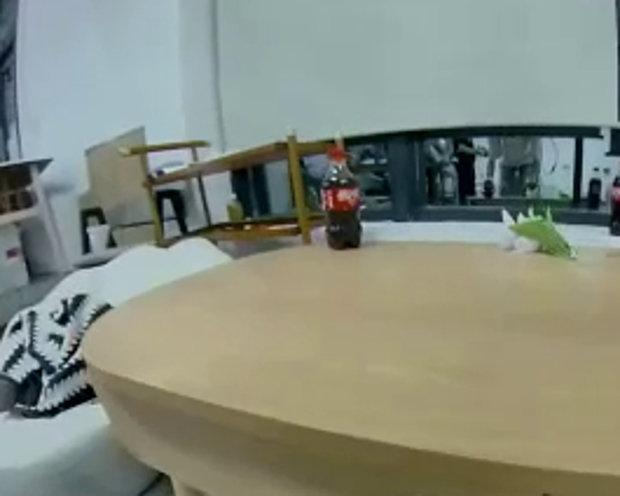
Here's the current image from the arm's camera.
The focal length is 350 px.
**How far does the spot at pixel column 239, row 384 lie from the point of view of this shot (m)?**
It's 0.202 metres away.

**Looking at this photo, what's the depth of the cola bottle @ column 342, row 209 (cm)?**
Roughly 57.3 centimetres.

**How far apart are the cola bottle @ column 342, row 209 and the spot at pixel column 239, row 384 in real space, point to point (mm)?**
Just about 407 millimetres.

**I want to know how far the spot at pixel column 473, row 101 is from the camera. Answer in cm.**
Roughly 115.7 centimetres from the viewpoint.

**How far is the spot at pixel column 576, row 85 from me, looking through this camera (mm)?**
It's roughly 944 millimetres from the lens.

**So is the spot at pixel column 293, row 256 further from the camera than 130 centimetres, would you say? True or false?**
False.

